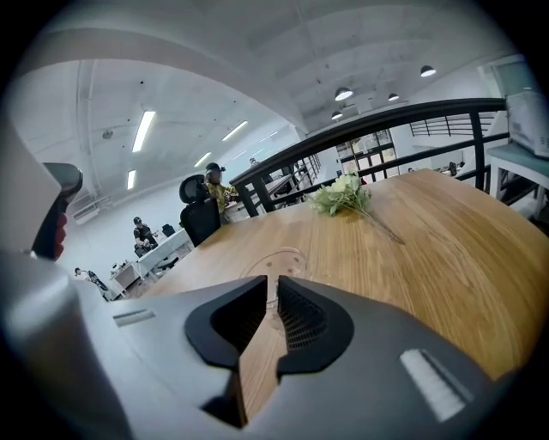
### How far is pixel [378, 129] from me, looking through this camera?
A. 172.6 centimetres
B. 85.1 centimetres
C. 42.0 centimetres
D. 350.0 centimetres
C

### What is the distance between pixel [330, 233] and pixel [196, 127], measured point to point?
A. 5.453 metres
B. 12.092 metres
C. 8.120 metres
A

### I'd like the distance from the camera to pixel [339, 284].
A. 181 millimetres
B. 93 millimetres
A

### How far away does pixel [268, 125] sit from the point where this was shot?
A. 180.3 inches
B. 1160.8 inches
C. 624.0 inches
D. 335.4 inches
A

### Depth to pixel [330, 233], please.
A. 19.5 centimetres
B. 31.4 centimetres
B

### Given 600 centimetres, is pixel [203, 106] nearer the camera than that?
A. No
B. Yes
B

